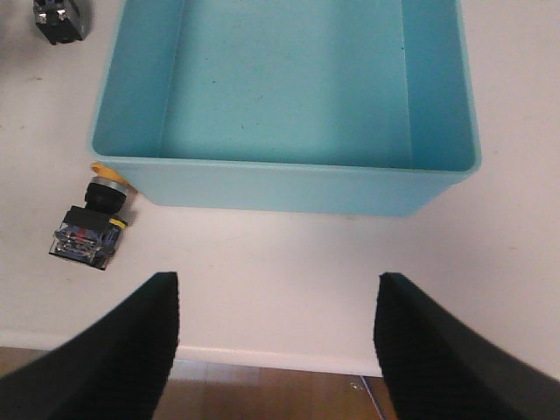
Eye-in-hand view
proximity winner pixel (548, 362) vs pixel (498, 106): Pixel (548, 362).
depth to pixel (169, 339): 10.6 cm.
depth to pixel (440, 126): 31.8 cm.
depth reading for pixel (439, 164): 31.6 cm.
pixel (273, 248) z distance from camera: 35.0 cm.
